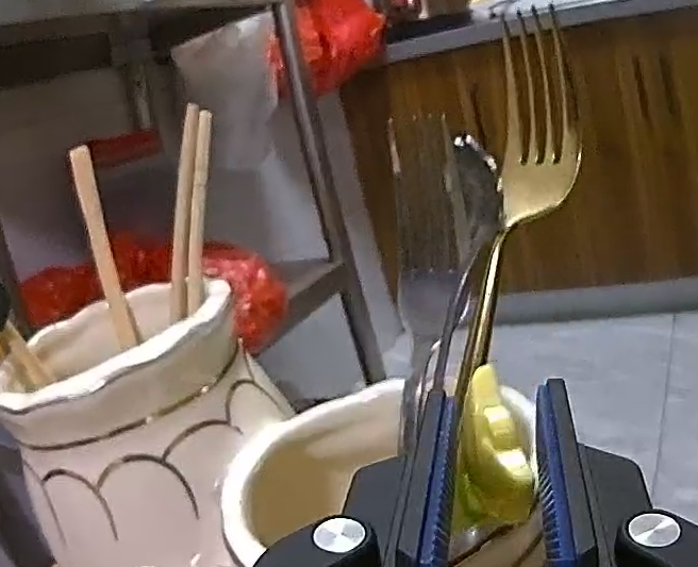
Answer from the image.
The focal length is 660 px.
farther from lens, the point at (334, 359) or the point at (25, 566) ... The point at (334, 359)
nearer the camera, the point at (397, 394) or the point at (614, 121) ... The point at (397, 394)
the point at (627, 411) distance from viewpoint ... 46.7 inches
the point at (422, 528) z distance from camera ... 3.3 inches
the point at (332, 319) depth (from camera) ... 64.2 inches
